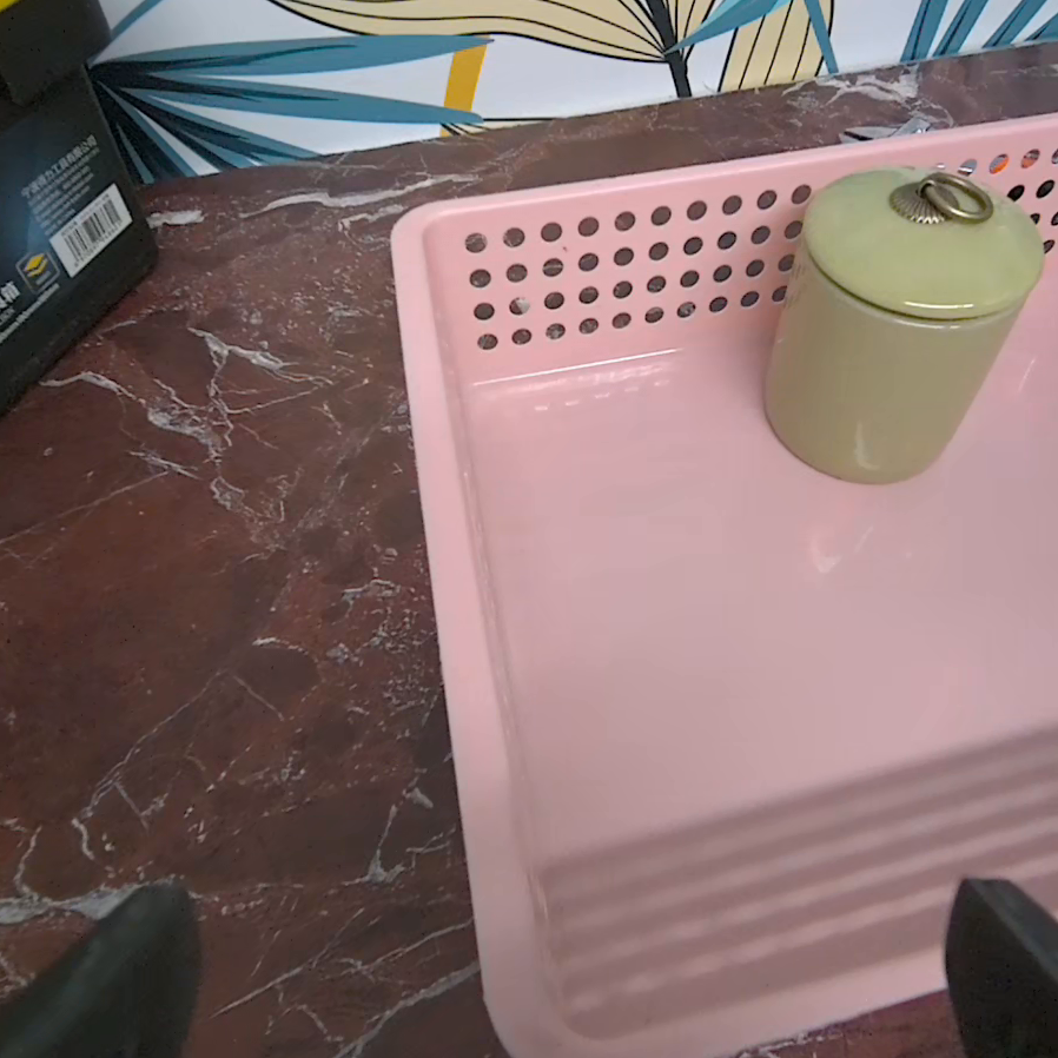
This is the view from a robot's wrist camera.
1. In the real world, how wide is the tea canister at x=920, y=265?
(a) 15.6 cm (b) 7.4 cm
b
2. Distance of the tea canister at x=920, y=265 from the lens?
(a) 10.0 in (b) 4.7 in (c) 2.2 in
a
